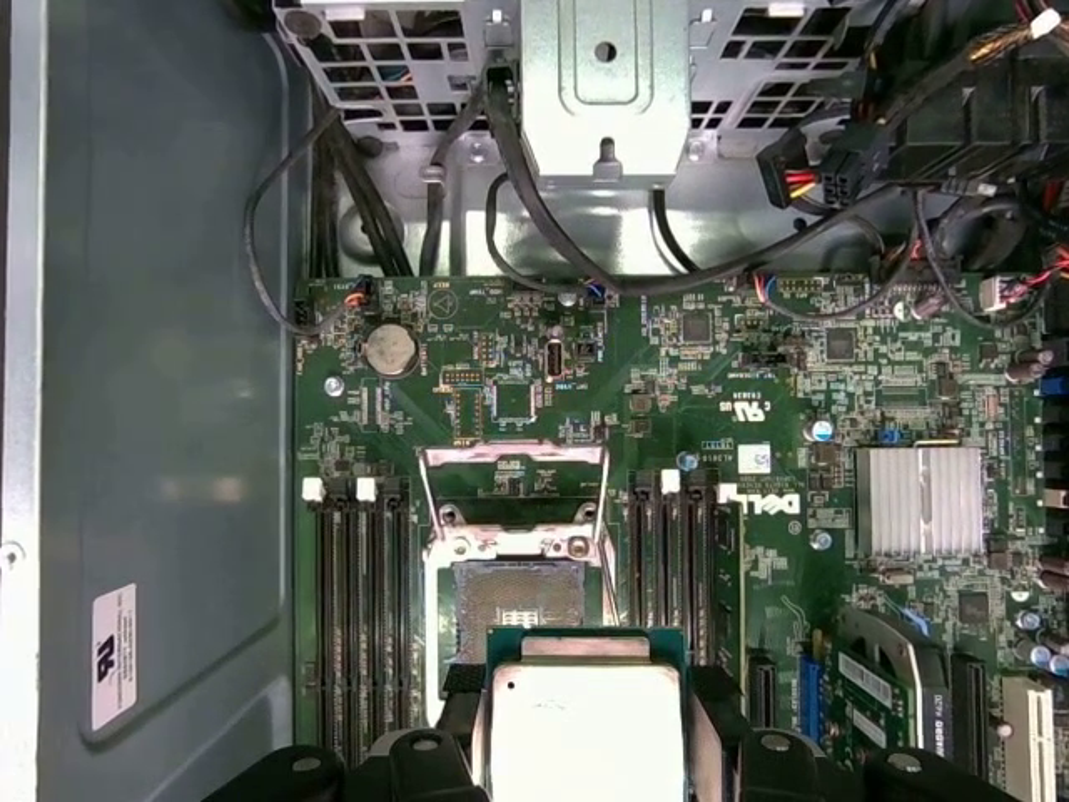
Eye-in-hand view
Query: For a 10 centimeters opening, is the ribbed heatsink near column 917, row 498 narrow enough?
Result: Yes.
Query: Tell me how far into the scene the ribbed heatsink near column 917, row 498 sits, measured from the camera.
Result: 252 millimeters.
